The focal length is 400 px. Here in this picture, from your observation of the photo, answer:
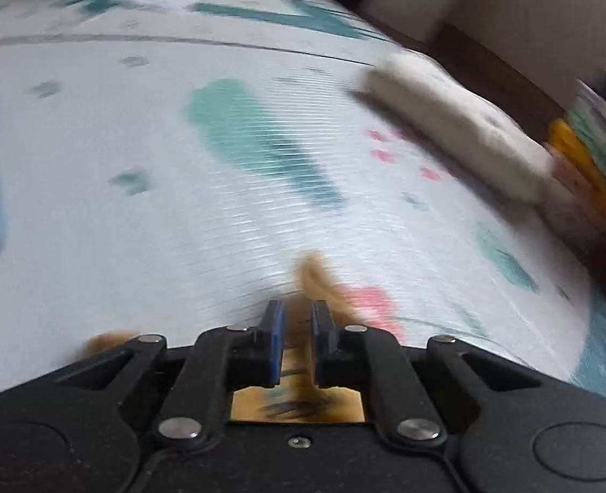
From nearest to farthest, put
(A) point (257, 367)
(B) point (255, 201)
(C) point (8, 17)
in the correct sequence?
(A) point (257, 367), (B) point (255, 201), (C) point (8, 17)

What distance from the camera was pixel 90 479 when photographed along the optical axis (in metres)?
0.046

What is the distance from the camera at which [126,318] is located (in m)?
0.187

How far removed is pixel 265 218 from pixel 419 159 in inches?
10.27

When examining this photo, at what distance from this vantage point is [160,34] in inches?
17.09

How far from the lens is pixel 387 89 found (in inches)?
20.29

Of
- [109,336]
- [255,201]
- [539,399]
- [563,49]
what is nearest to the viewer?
[539,399]

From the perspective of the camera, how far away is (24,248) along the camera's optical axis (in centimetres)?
18.2

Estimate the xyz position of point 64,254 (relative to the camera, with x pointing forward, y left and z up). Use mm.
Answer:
(193, 131, -6)

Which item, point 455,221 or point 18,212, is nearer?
point 18,212

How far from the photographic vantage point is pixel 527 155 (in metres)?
0.466

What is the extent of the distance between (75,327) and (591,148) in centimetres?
63.5

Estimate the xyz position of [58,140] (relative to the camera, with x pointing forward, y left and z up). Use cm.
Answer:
(24.5, 17.7, 7.4)

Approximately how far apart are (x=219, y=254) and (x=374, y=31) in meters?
0.965

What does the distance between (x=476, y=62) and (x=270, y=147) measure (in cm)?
140.6

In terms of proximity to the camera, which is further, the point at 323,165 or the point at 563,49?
the point at 563,49

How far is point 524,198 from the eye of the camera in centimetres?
46.9

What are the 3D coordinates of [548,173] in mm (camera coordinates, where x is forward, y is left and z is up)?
(457, -329, 92)

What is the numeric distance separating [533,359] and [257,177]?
0.913 feet

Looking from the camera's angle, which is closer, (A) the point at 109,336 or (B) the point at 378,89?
(A) the point at 109,336

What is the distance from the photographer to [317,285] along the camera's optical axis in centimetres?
22.1

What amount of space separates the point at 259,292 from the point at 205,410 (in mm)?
171

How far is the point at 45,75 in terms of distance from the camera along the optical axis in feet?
0.950
